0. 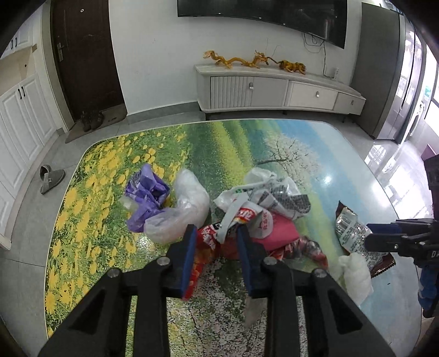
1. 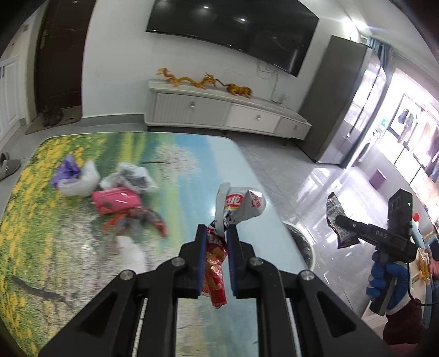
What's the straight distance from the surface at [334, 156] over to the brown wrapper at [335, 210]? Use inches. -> 86.8 in
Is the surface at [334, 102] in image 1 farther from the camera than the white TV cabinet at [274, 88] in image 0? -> yep
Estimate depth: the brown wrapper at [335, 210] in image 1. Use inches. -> 9.8 in
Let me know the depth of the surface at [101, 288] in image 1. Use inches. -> 5.5 in
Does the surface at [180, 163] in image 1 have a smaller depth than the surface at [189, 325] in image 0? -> nope
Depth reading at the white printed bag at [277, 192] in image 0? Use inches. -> 5.7 in
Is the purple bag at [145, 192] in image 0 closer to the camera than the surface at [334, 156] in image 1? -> yep
